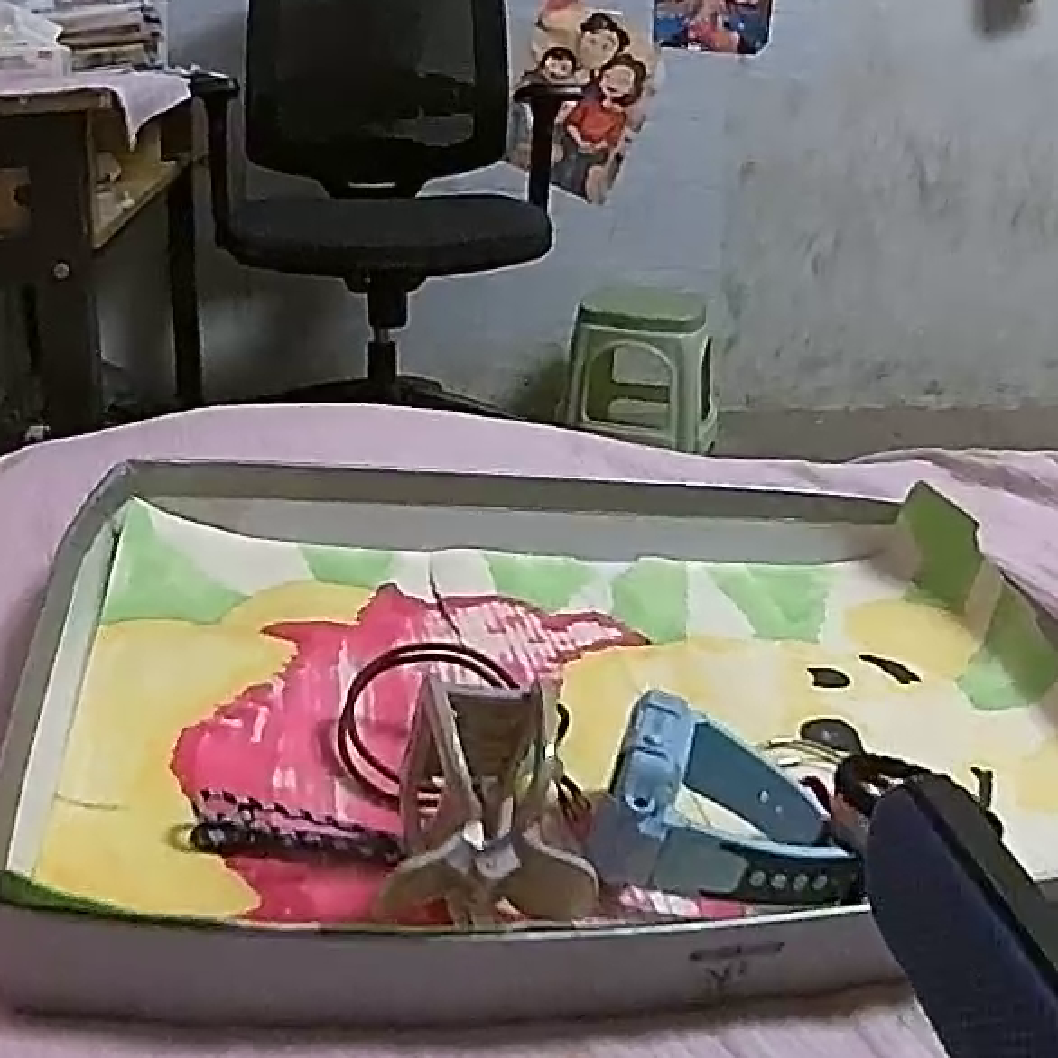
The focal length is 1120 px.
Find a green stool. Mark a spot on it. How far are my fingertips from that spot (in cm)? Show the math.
Where the fingertips would meet: pixel (405, 757), depth ≈ 13.1 cm
Green stool: pixel (643, 367), depth ≈ 201.3 cm
Forward = object depth - fingertip depth = 201.3 - 13.1 = 188.2 cm
Right of the fingertips ≈ 43.4 cm
Down from the fingertips ≈ -22.0 cm
Straight-line distance = √(forward² + right² + down²) = √(188.2² + 43.4² + (-22.0)²) = 194.4 cm
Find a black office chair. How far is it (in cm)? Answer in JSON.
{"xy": [381, 132], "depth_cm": 187.4}
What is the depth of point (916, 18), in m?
2.08
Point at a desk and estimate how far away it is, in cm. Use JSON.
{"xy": [11, 186], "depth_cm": 95.2}
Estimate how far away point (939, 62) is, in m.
2.11
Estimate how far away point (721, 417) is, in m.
2.30
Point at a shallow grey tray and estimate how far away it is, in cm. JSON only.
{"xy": [354, 970], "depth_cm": 21.1}
